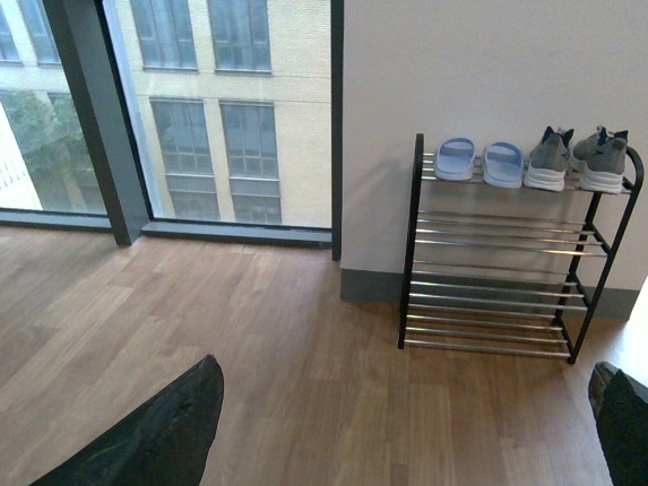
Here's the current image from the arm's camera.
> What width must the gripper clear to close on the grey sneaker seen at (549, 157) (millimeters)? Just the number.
76
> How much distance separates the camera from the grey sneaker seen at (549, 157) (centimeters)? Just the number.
95.1
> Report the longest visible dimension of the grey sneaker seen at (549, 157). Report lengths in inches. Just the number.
4.9
